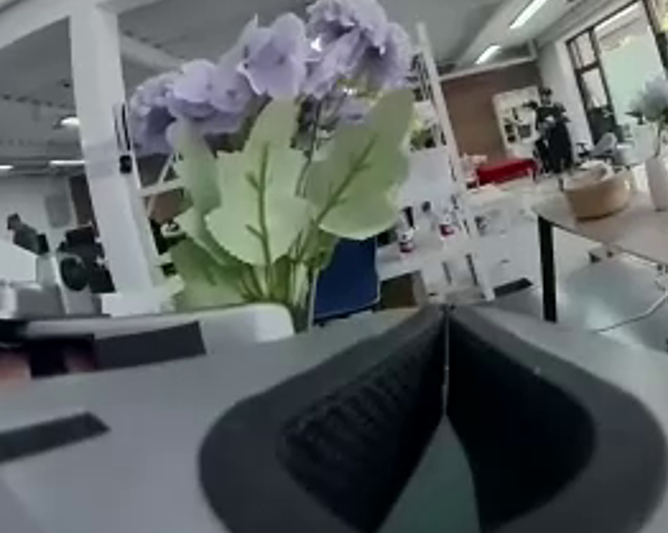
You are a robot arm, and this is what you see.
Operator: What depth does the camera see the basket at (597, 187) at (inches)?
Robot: 30.9 in.
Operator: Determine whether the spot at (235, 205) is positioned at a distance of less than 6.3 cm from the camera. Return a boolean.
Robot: false
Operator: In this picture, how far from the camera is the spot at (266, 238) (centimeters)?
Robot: The camera is 16.2 cm from the spot at (266, 238).
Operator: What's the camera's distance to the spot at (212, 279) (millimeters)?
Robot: The spot at (212, 279) sits about 173 mm away.
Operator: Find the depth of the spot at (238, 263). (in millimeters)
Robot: Estimated at 168 mm.
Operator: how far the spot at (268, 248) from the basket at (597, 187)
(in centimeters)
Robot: Roughly 91.7 cm in a straight line.
